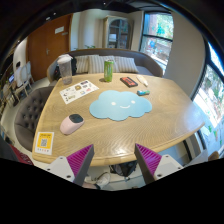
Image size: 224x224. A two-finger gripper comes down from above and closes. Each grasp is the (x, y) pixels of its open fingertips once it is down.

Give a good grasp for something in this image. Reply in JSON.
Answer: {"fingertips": [[135, 90], [142, 97]]}

